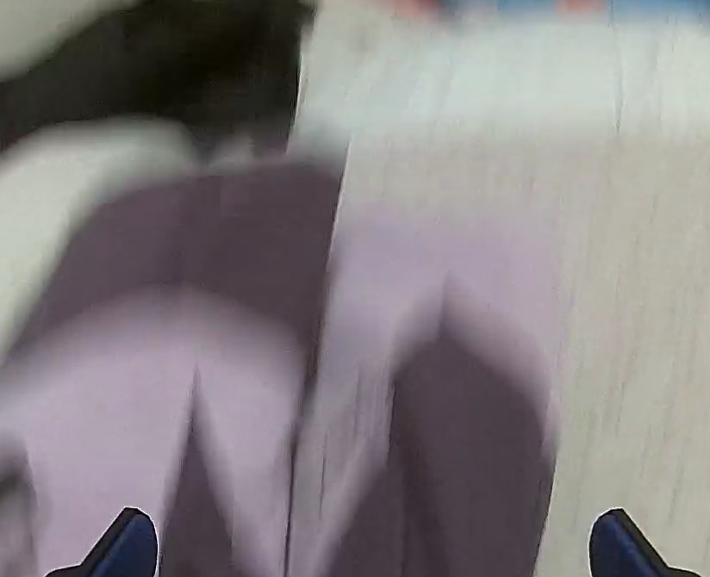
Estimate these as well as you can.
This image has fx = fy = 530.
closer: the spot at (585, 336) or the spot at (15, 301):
The spot at (585, 336)
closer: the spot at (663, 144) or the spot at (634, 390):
The spot at (634, 390)
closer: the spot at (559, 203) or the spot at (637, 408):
The spot at (637, 408)
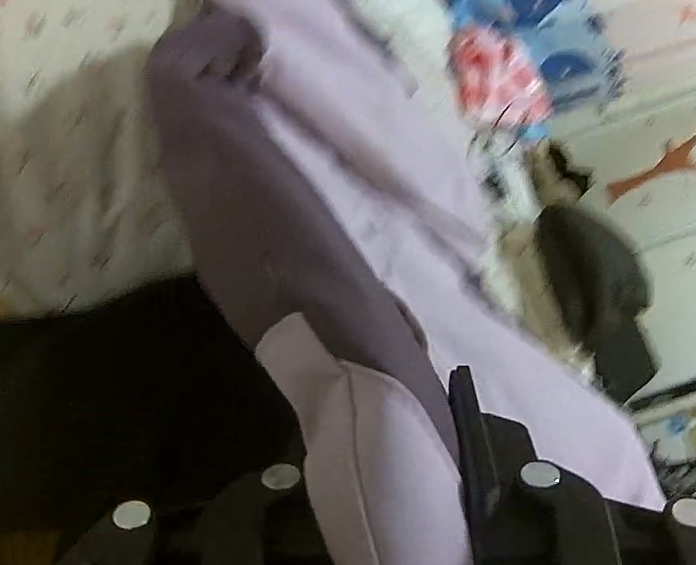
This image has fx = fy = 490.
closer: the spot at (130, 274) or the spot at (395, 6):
The spot at (130, 274)
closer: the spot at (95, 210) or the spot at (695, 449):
The spot at (95, 210)
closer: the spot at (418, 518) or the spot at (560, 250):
The spot at (418, 518)
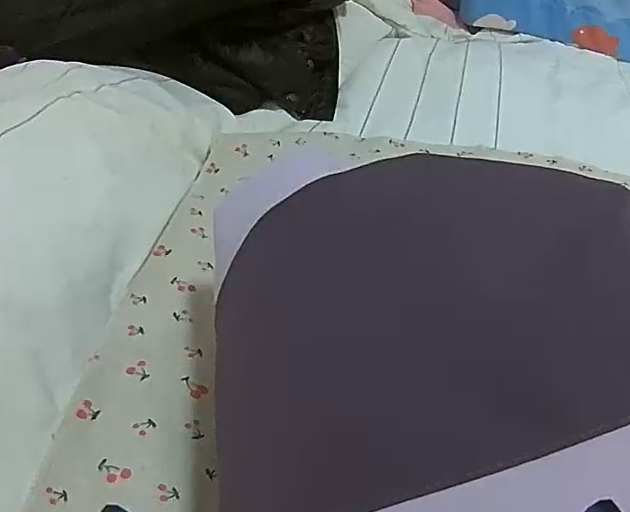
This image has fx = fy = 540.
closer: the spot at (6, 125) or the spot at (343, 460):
The spot at (343, 460)
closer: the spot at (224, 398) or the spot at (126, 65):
The spot at (224, 398)
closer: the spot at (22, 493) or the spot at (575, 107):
The spot at (22, 493)
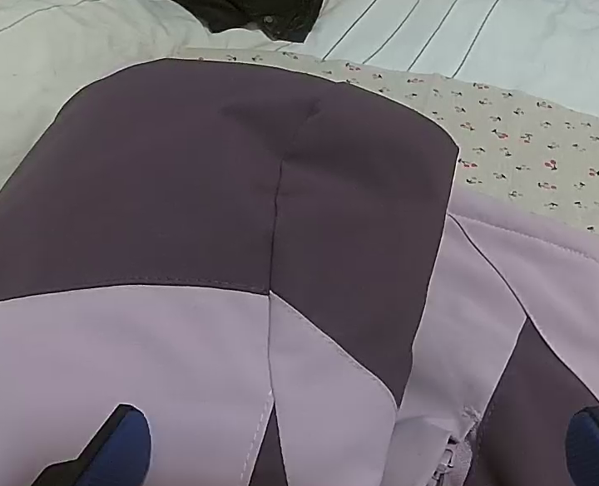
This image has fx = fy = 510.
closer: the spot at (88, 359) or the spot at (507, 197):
The spot at (88, 359)
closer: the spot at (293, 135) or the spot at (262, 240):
The spot at (262, 240)
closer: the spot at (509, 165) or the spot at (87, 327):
The spot at (87, 327)
